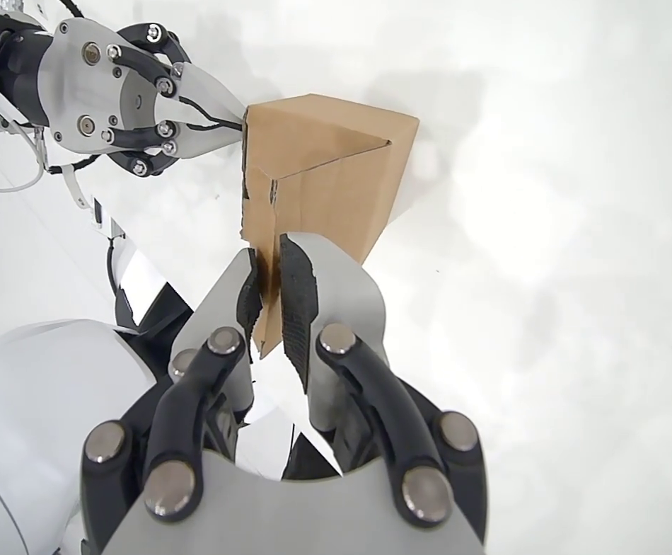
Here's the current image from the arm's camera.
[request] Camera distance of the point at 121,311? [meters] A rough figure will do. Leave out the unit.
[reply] 0.94
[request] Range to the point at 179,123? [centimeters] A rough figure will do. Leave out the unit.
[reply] 19
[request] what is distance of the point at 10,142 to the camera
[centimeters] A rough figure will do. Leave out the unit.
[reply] 135
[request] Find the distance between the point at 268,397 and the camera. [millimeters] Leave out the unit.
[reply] 884
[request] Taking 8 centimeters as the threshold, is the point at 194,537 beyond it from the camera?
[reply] nope
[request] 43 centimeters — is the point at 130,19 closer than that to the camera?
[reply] yep
